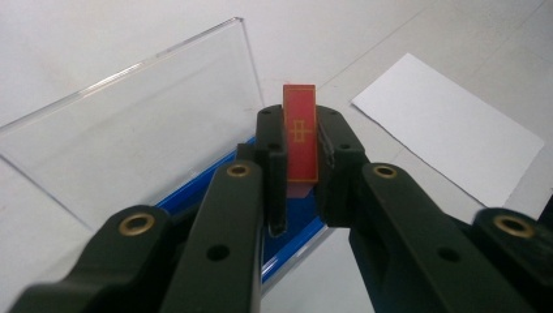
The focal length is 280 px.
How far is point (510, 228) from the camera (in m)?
0.065
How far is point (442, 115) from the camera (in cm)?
25.8
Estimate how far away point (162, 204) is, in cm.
18.3
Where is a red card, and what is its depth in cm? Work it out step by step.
Pixel: (300, 138)
Edges: (298, 85), (302, 195)
Size in pixels = √((302 - 298)² + (195 - 85)²) = 110 px
Real size ≈ 4.3 cm
Depth = focal length · real size / size in pixels = 280 · 4.3 / 110 = 10.9 cm
